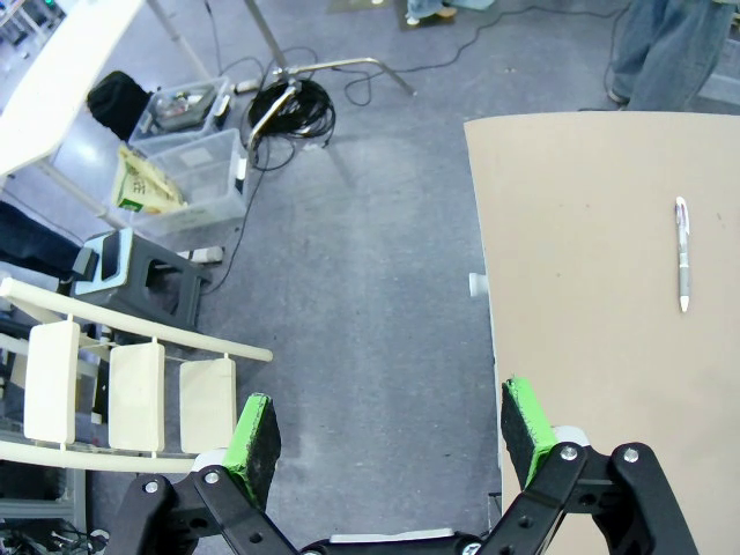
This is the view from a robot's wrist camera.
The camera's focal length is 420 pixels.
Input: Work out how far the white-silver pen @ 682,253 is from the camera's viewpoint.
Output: 37.9 cm
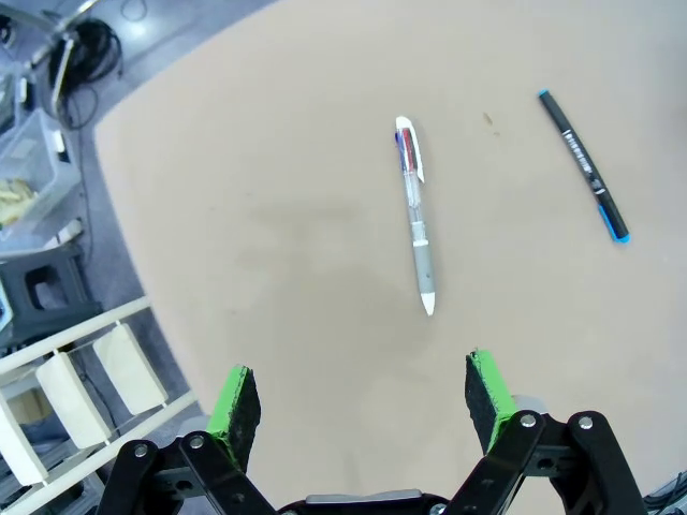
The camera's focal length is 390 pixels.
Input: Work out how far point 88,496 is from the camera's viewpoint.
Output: 133.4 cm
